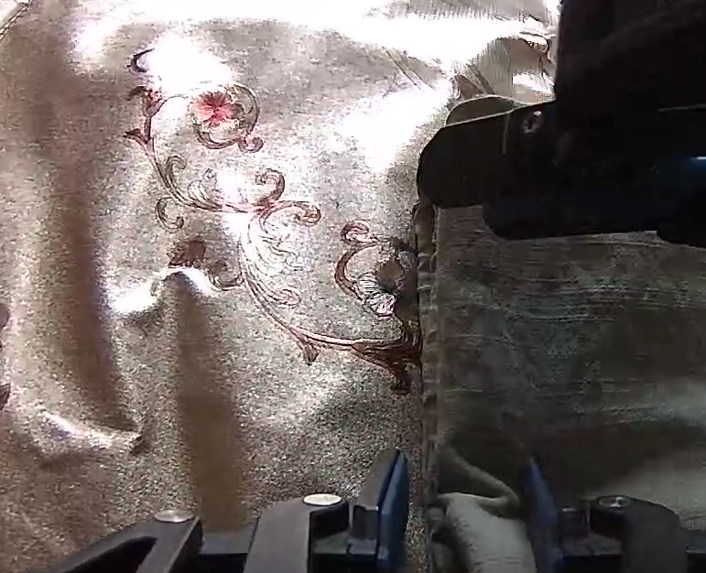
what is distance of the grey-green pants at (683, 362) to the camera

Approx. 17.5 centimetres.

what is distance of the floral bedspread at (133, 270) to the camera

Approx. 19.8 centimetres.

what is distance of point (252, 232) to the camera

Approx. 21.1 centimetres.

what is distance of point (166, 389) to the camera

Approx. 17.6 centimetres.

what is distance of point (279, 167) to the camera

Approx. 23.3 centimetres.

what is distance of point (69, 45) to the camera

Approx. 27.2 centimetres.

